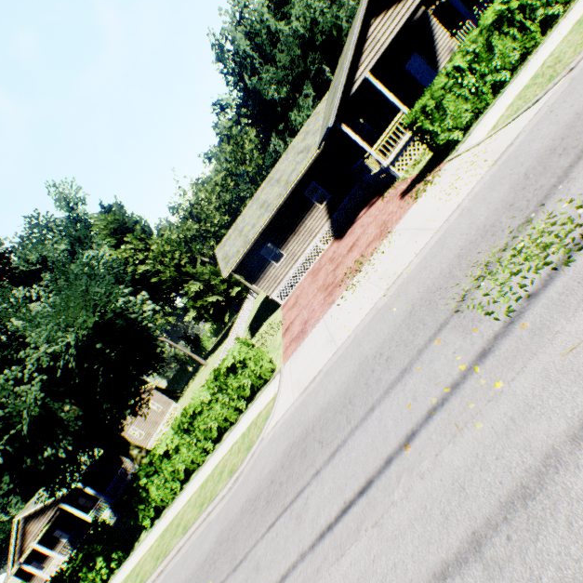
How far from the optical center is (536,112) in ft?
24.5

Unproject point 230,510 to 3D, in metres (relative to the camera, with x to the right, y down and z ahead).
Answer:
(-1.67, 5.96, 8.07)

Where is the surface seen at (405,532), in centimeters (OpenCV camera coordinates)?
(140, 294, 363)

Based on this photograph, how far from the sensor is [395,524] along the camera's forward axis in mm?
3800

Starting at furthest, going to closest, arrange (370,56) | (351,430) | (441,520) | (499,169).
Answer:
(370,56), (499,169), (351,430), (441,520)

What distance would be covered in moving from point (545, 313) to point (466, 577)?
3.14 meters

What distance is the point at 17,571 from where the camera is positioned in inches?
1262

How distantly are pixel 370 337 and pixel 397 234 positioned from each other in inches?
182

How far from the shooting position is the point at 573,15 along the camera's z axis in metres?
9.21

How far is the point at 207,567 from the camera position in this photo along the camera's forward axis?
23.5 ft

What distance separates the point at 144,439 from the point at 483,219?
121 feet

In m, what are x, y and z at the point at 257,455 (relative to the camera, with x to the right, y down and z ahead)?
(-1.02, 4.84, 8.79)

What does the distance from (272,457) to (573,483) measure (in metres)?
6.56

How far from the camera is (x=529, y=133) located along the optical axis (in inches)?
280

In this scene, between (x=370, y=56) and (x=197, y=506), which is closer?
(x=197, y=506)

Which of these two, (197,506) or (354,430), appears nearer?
(354,430)

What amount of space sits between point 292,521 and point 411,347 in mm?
3970

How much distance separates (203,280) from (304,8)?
40864 mm

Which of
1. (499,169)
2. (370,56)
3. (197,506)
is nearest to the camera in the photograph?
(499,169)

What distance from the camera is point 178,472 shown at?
13.2m

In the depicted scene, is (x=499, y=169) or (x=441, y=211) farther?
(x=441, y=211)

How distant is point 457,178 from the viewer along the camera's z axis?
9036 mm

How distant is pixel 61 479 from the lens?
14507 mm
